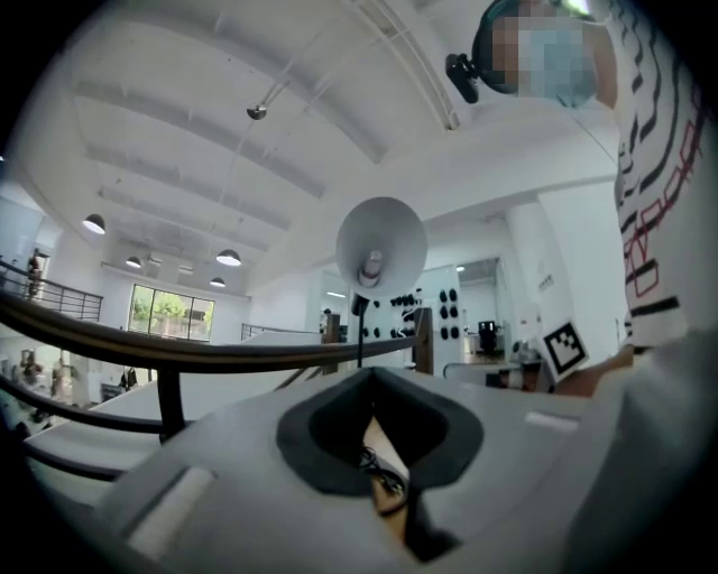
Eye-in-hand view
**Question:** Pick the farther one: the spot at 436,256 or the spot at 472,321.
**Answer:** The spot at 472,321.

**Question:** The spot at 301,329 vs the spot at 332,306: is the first one farther from the camera? Reply YES or NO.
**Answer:** NO.

**Question:** Tell me the distance between the spot at 301,329 and the spot at 436,256.
**Answer:** 11.2 feet.

**Question:** At what distance from the camera does the spot at 432,274 appear?
**Answer:** 12.5 feet.

**Question:** Report the depth value at the spot at 344,336.
**Answer:** 14.7 feet.

